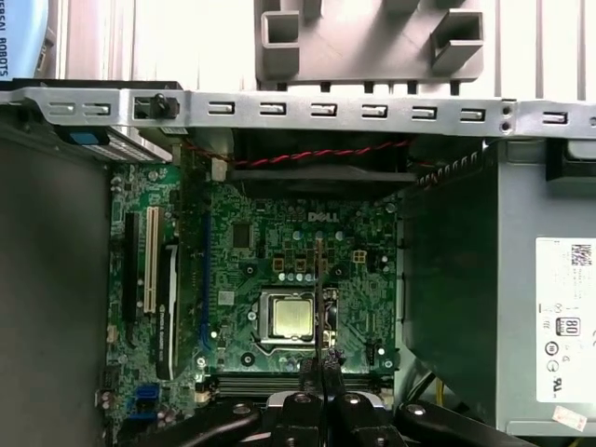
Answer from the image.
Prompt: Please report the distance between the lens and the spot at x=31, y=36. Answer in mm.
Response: 288 mm

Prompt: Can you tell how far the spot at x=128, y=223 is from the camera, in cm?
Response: 30.6 cm

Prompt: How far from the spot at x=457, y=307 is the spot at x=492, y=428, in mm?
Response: 129 mm

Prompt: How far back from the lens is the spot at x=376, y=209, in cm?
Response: 31.7 cm

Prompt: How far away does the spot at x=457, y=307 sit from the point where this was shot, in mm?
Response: 217 mm

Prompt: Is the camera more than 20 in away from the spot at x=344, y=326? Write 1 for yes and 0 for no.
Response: 0

